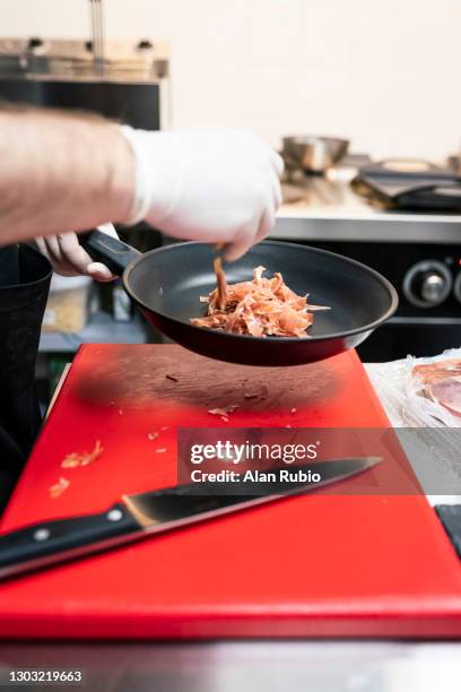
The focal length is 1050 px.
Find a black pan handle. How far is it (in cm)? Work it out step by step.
Pixel: (109, 250)
Edge pixels: (79, 235), (131, 261)
Apparent size = √((131 − 79)² + (261 − 235)²) = 58 px
Real size ≈ 5.7 cm
Distance = focal length × real size ÷ apparent size = 1050 × 5.7 ÷ 58 = 103.2 cm
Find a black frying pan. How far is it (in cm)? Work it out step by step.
Pixel: (299, 269)
Edge pixels: (87, 251), (390, 314)
Apparent size = √((390 − 87)² + (314 − 251)²) = 309 px
Real size ≈ 31.7 cm
Distance = focal length × real size ÷ apparent size = 1050 × 31.7 ÷ 309 = 107.7 cm
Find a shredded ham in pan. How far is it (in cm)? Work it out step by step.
Pixel: (257, 306)
Edge pixels: (200, 300), (328, 309)
Apparent size = √((328 − 200)² + (309 − 300)²) = 128 px
Real size ≈ 12.9 cm
Distance = focal length × real size ÷ apparent size = 1050 × 12.9 ÷ 128 = 105.8 cm
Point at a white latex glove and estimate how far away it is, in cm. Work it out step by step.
Pixel: (206, 184)
Edge pixels: (136, 165), (278, 205)
Apparent size = √((278 − 136)² + (205 − 165)²) = 148 px
Real size ≈ 13.1 cm
Distance = focal length × real size ÷ apparent size = 1050 × 13.1 ÷ 148 = 92.9 cm
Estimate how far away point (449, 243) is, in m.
1.551
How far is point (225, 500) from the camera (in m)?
0.876
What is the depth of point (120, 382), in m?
1.060
